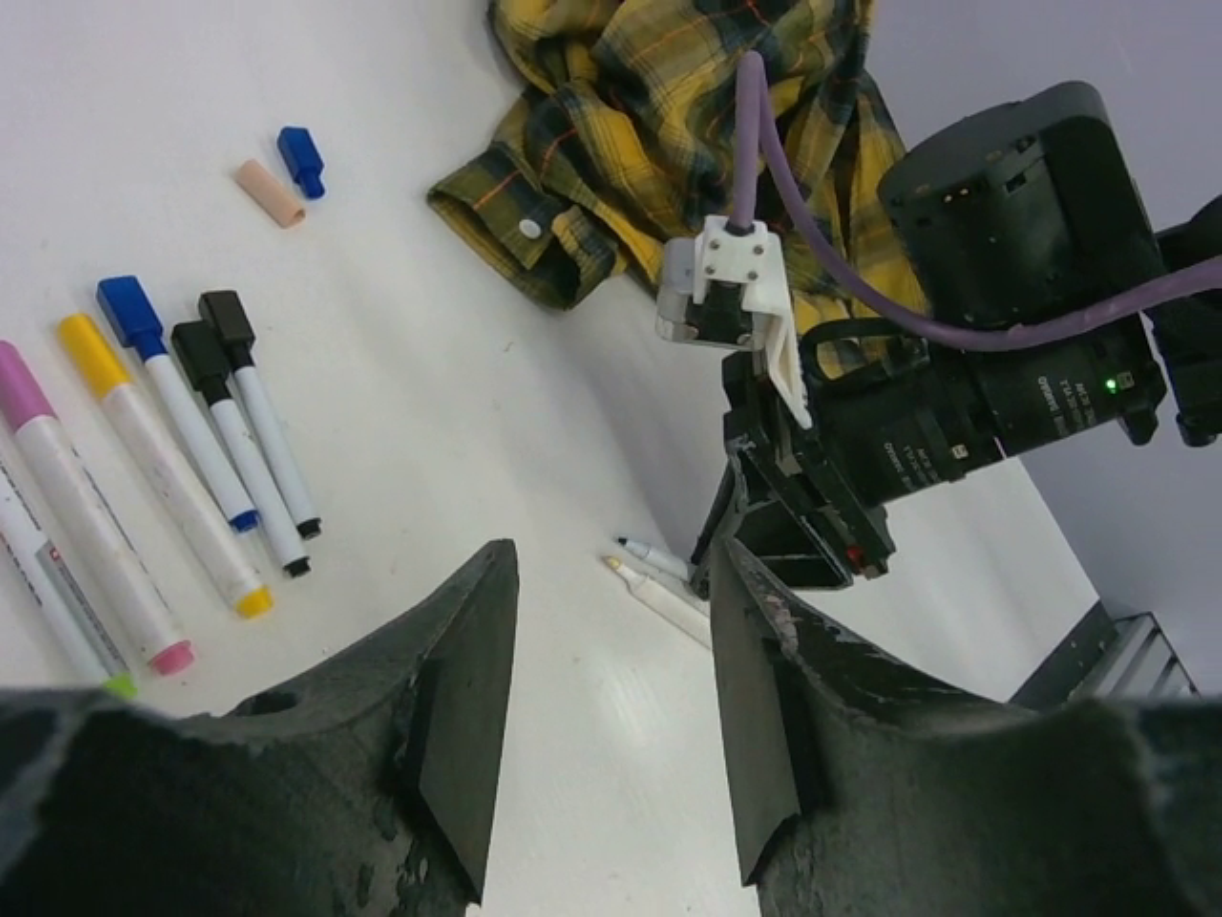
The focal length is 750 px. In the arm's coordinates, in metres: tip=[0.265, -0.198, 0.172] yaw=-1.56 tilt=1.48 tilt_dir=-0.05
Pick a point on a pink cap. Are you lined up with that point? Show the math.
Pink cap: at (23, 402)
Going straight down, the gripper lands at: (362, 724)
Gap right in the picture ≈ -0.128 m
Gap up in the picture ≈ 0.080 m
Picture right, in the arm's axes = (cos(yaw), sin(yaw)) = (cos(-1.56), sin(-1.56)) = (0.011, -1.000)
Picture up, in the arm's axes = (-sin(yaw), cos(yaw)) = (1.000, 0.011)
Move = gap right × picture right + gap up × picture up = -0.128 × (0.011, -1.000) + 0.080 × (1.000, 0.011) = (0.079, 0.129) m
New position = tip + move = (0.265, -0.198) + (0.079, 0.129) = (0.344, -0.069) m
Distance to move = √(0.079² + 0.129²) = 0.151 m
Lined up (within 0.02 m)? 0.151 ≥ 0.02, so no
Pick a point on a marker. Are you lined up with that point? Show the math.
Marker: at (149, 444)
Going straight down, the gripper lands at: (362, 724)
Gap right in the picture ≈ -0.092 m
Gap up in the picture ≈ 0.079 m
Picture right, in the arm's axes = (cos(yaw), sin(yaw)) = (cos(-1.56), sin(-1.56)) = (0.011, -1.000)
Picture up, in the arm's axes = (-sin(yaw), cos(yaw)) = (1.000, 0.011)
Move = gap right × picture right + gap up × picture up = -0.092 × (0.011, -1.000) + 0.079 × (1.000, 0.011) = (0.078, 0.093) m
New position = tip + move = (0.265, -0.198) + (0.078, 0.093) = (0.343, -0.105) m
Distance to move = √(0.078² + 0.093²) = 0.121 m
Lined up (within 0.02 m)? 0.121 ≥ 0.02, so no
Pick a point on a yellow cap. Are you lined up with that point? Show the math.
Yellow cap: at (90, 352)
Going straight down, the gripper lands at: (362, 724)
Gap right in the picture ≈ -0.119 m
Gap up in the picture ≈ 0.105 m
Picture right, in the arm's axes = (cos(yaw), sin(yaw)) = (cos(-1.56), sin(-1.56)) = (0.011, -1.000)
Picture up, in the arm's axes = (-sin(yaw), cos(yaw)) = (1.000, 0.011)
Move = gap right × picture right + gap up × picture up = -0.119 × (0.011, -1.000) + 0.105 × (1.000, 0.011) = (0.104, 0.120) m
New position = tip + move = (0.265, -0.198) + (0.104, 0.120) = (0.369, -0.078) m
Distance to move = √(0.104² + 0.120²) = 0.159 m
Lined up (within 0.02 m)? 0.159 ≥ 0.02, so no
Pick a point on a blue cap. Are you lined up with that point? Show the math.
Blue cap: at (125, 304)
Going straight down, the gripper lands at: (362, 724)
Gap right in the picture ≈ -0.116 m
Gap up in the picture ≈ 0.128 m
Picture right, in the arm's axes = (cos(yaw), sin(yaw)) = (cos(-1.56), sin(-1.56)) = (0.011, -1.000)
Picture up, in the arm's axes = (-sin(yaw), cos(yaw)) = (1.000, 0.011)
Move = gap right × picture right + gap up × picture up = -0.116 × (0.011, -1.000) + 0.128 × (1.000, 0.011) = (0.127, 0.117) m
New position = tip + move = (0.265, -0.198) + (0.127, 0.117) = (0.392, -0.081) m
Distance to move = √(0.127² + 0.117²) = 0.173 m
Lined up (within 0.02 m)? 0.173 ≥ 0.02, so no
